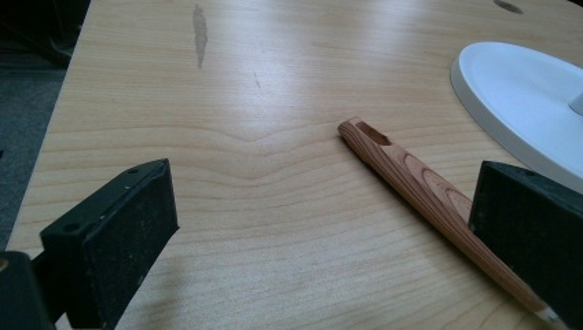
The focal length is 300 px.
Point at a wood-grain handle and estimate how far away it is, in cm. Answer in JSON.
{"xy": [442, 204], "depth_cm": 13.7}
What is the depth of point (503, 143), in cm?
20.3
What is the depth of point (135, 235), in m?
0.068
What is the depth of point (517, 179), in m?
0.078
